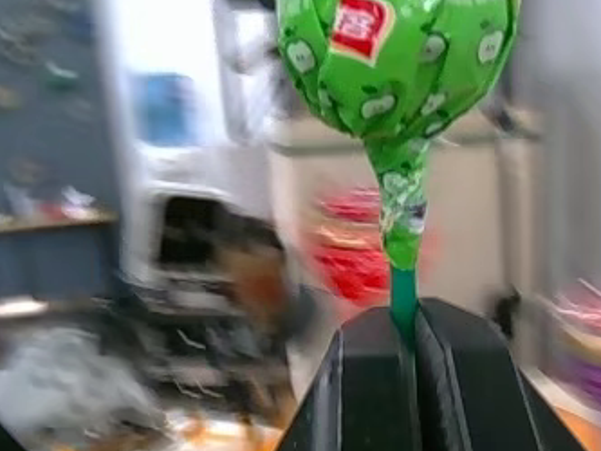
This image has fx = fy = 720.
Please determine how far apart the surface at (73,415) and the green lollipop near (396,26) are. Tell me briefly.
Best guess: 338 mm.
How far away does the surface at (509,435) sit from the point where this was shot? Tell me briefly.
63 mm.
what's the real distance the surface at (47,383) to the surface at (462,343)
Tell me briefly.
approx 345 mm
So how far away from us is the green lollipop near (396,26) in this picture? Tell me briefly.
Estimated at 96 mm.
